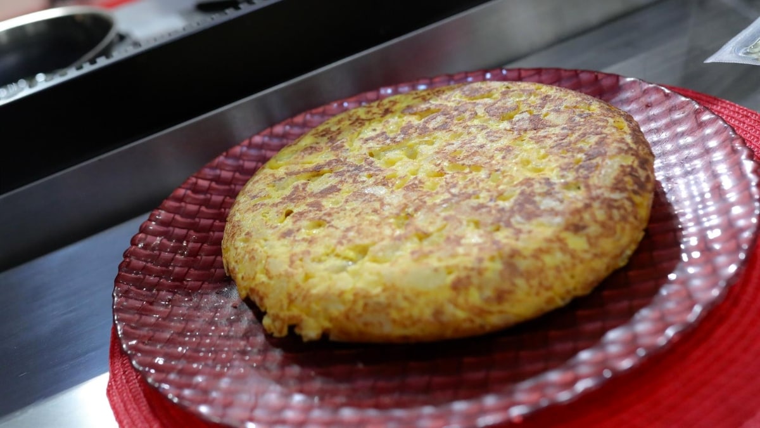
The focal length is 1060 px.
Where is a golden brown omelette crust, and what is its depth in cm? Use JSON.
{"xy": [441, 213], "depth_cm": 51.6}
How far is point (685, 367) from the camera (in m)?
0.482
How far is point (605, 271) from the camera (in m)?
0.495
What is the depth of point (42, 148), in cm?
67.8
